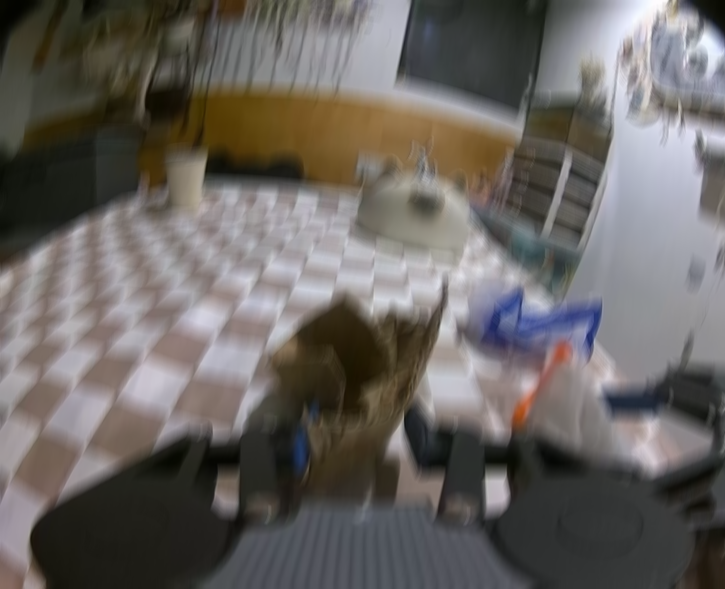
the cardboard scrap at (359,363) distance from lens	16.0 cm
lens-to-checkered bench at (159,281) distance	28.3 cm
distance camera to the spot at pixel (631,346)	74.3 cm
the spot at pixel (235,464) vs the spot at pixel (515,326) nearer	the spot at pixel (235,464)
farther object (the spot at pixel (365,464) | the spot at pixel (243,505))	the spot at pixel (365,464)
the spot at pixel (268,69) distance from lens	105.5 cm
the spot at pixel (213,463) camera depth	8.3 cm
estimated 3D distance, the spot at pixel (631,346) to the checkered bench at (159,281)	107.5 cm
